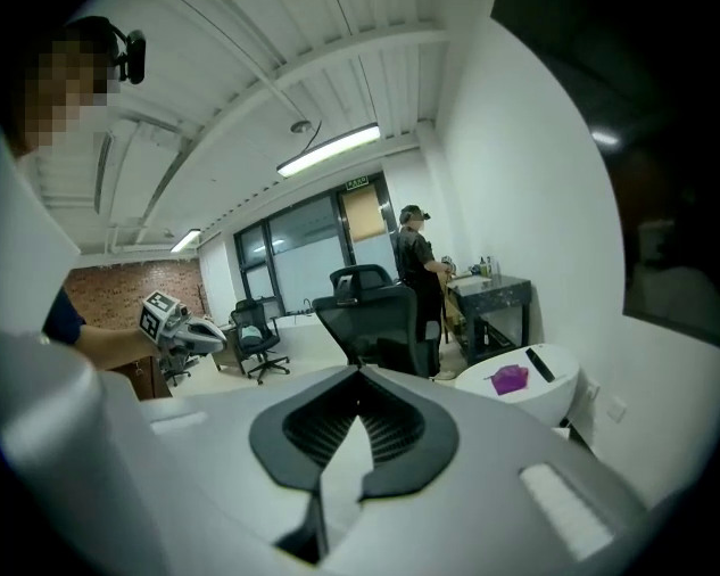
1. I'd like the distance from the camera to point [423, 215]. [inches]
~59 in
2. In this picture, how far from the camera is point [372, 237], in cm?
~275 cm
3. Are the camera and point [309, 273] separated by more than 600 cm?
No
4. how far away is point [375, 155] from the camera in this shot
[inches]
~82 in
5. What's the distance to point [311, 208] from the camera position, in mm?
~2917 mm
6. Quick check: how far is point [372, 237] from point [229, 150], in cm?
~236 cm
